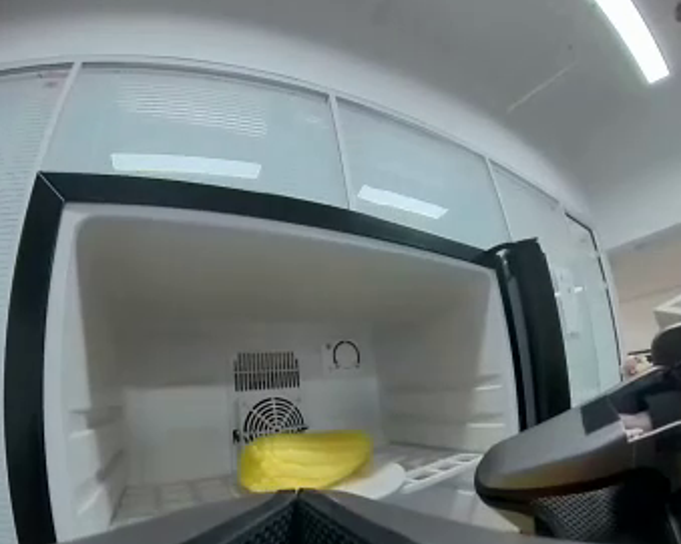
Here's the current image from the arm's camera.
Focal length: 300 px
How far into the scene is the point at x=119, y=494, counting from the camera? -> Roughly 16.1 centimetres.
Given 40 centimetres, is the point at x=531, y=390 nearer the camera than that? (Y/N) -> Y
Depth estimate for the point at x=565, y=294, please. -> 193.6 centimetres or so.
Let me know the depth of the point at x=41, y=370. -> Roughly 9.2 centimetres from the viewpoint.
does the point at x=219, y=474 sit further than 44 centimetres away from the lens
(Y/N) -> N
